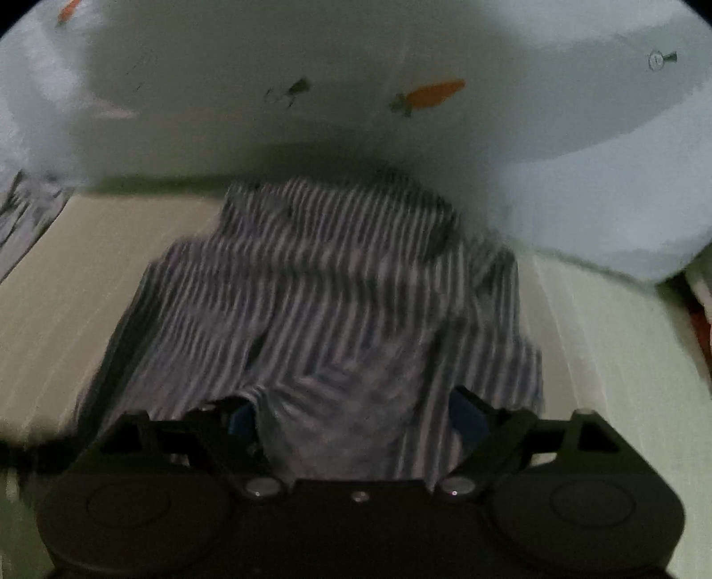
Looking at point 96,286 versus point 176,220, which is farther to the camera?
point 176,220

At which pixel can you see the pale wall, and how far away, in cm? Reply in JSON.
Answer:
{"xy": [312, 54], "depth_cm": 22.6}

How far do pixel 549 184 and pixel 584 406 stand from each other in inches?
9.81

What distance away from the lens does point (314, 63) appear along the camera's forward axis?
0.23 metres

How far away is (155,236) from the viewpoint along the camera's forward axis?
12.03 inches

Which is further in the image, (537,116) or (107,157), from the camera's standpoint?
(107,157)

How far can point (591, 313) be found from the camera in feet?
0.99

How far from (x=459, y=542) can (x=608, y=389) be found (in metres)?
0.28

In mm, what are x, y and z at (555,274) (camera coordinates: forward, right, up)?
(342, 225, 43)

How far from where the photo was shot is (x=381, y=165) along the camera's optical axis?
1.122 ft

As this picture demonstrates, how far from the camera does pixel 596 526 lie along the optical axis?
0.121 feet

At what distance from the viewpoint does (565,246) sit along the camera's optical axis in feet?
1.18

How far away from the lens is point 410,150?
31.9 centimetres

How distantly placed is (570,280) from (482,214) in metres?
0.14

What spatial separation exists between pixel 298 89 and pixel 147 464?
0.32 metres

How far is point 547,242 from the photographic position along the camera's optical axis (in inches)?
14.43

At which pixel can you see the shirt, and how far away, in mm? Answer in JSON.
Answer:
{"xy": [338, 290], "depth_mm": 207}

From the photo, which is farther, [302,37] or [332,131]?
[332,131]

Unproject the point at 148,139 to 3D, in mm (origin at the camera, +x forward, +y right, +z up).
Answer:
(315, -276, 220)
